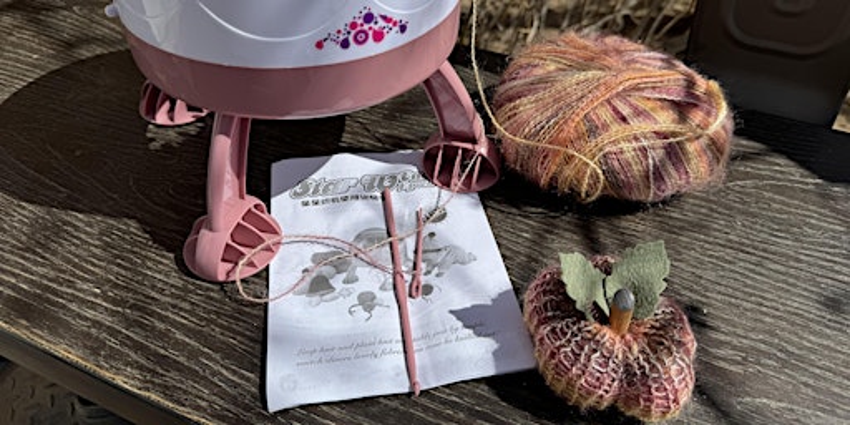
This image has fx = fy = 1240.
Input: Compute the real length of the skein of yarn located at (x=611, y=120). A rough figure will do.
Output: 14 cm
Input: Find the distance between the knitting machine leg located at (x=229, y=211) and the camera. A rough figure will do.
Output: 72 cm
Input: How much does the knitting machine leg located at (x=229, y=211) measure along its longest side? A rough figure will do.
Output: 10 cm
